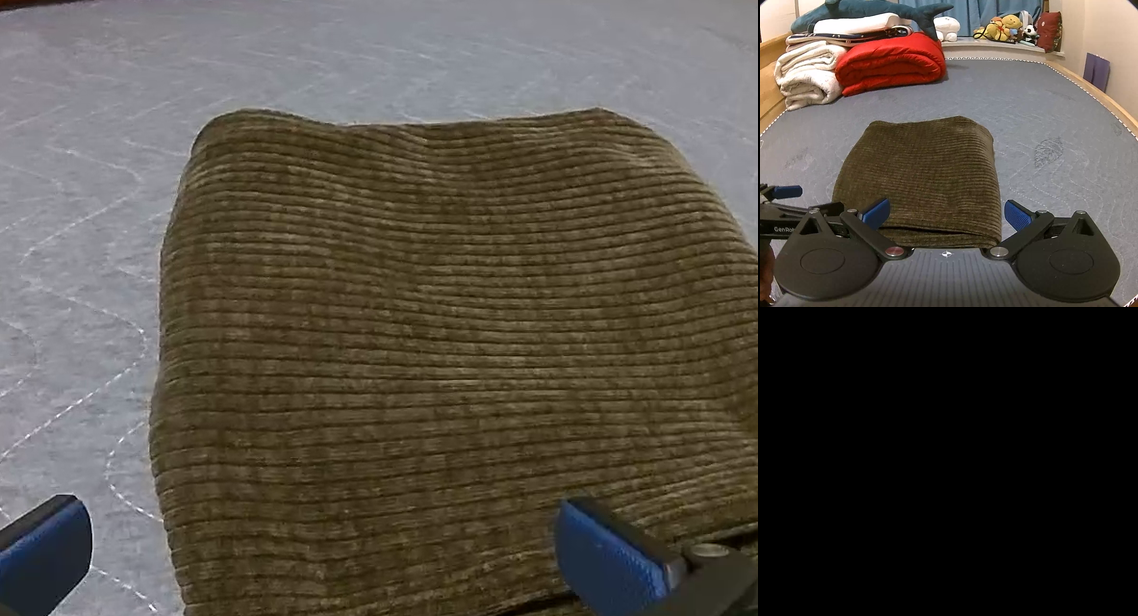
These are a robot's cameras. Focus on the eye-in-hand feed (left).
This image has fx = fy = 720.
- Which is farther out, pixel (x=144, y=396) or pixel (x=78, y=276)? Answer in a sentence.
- It's pixel (x=78, y=276).
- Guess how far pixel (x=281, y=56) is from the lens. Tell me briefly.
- Maybe 25.1 in.
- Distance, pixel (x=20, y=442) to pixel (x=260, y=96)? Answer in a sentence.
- It's about 14.5 in.
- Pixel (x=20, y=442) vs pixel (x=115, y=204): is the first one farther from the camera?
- No.
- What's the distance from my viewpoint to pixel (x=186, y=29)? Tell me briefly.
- Depth: 26.7 in.
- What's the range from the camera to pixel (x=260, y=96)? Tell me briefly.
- Looks like 22.6 in.
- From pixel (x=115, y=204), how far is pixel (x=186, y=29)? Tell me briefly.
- Close to 12.5 in.
